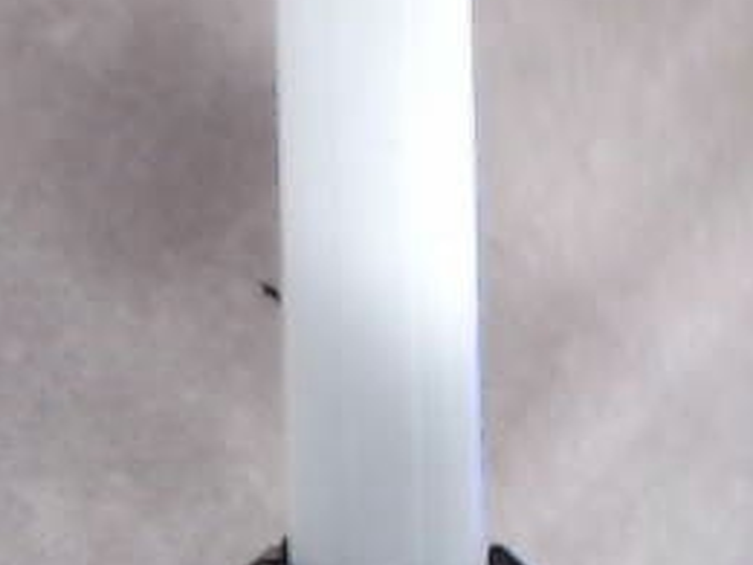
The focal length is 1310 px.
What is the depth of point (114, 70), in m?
0.325
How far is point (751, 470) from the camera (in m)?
0.288
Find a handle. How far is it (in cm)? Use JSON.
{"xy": [375, 152], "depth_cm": 11.2}
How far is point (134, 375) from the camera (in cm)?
31.2
